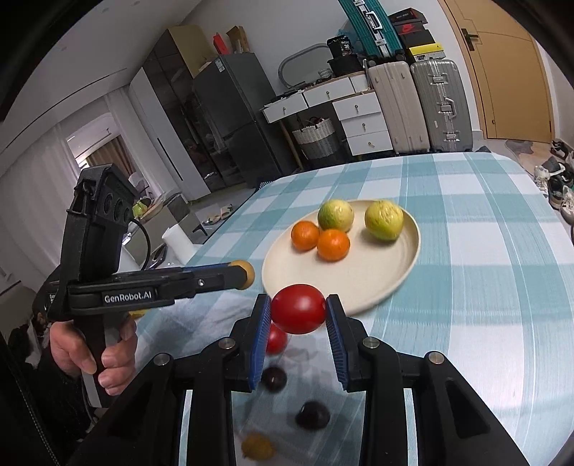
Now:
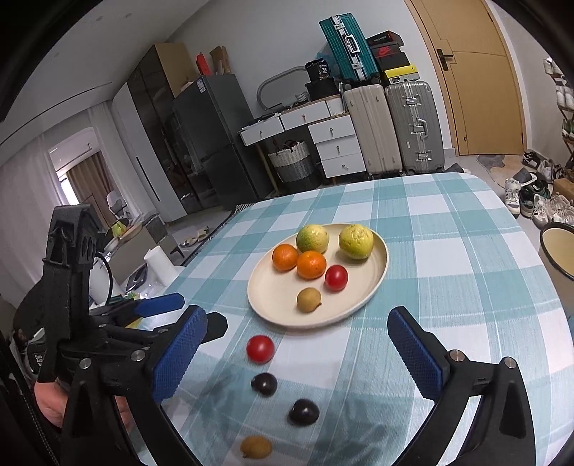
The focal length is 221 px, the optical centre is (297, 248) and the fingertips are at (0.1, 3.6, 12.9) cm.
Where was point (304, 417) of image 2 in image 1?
[313, 421]
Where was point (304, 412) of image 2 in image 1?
[312, 415]
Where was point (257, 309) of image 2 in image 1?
[271, 292]
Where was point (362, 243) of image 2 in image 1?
[390, 221]
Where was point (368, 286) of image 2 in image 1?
[396, 271]
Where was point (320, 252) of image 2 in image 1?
[344, 230]
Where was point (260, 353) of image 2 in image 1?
[272, 342]
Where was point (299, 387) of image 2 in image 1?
[311, 385]
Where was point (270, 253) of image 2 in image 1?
[289, 231]
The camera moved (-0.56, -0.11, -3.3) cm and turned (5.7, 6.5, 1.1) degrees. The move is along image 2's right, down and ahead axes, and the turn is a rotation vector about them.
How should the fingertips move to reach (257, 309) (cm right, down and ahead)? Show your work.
Match in image 1: (271, 292)
Lens distortion: too large to triangulate
Estimated depth ≈ 27.3 cm
Right of the camera ≈ -5.1 cm
Down from the camera ≈ 7.9 cm
Offset = (right, down, depth) - fingertips = (-5.1, 7.9, 27.3) - (0.1, 3.6, 12.9) = (-5.2, 4.3, 14.4) cm
Between the fingers? no
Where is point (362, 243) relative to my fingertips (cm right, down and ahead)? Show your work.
Match in image 1: (390, 221)
Lens distortion: small
Corrected for the turn = (390, 221) rotated by (-5.7, -6.5, -1.1) degrees = (361, 242)
Parallax in x = 361 - 362 = -1 px, too small to triangulate
Estimated depth ≈ 28.6 cm
Right of the camera ≈ 8.6 cm
Down from the camera ≈ -0.7 cm
Offset = (right, down, depth) - fingertips = (8.6, -0.7, 28.6) - (0.1, 3.6, 12.9) = (8.5, -4.3, 15.7) cm
Between the fingers? no
